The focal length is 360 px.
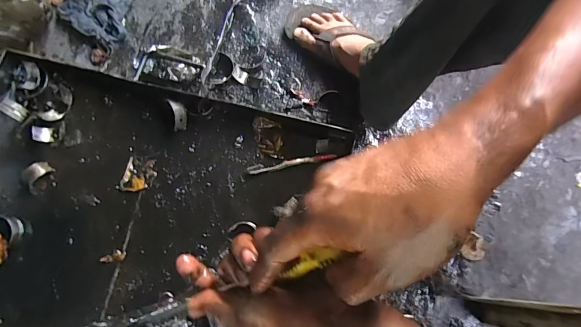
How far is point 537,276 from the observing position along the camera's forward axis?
2.192 feet

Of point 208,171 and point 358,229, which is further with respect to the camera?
point 208,171

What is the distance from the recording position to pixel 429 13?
401mm

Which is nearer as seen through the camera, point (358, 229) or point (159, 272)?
point (358, 229)

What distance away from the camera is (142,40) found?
74.8 centimetres

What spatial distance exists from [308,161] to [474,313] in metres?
0.41

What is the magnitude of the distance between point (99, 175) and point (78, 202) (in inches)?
2.40

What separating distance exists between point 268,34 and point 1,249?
64.8cm

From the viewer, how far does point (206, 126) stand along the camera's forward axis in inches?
27.53

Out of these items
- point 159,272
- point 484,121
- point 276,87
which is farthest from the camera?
point 276,87

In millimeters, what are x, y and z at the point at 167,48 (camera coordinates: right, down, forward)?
(-240, -224, 696)

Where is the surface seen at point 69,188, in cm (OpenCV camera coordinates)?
(-41.4, 4.7, 66.7)

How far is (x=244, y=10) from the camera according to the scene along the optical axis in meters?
0.77

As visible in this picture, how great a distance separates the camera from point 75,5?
0.74m

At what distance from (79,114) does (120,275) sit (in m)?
0.32

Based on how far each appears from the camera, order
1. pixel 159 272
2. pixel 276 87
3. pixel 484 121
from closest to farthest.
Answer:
pixel 484 121, pixel 159 272, pixel 276 87

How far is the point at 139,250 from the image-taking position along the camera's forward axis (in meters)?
0.65

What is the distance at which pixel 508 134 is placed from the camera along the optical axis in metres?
0.15

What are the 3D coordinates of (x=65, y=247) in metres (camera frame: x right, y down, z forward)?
(-0.410, 0.154, 0.649)

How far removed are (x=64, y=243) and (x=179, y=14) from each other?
50.9 centimetres

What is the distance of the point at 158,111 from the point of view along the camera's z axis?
2.300ft

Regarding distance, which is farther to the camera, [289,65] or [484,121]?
[289,65]

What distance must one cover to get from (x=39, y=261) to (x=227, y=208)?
347mm
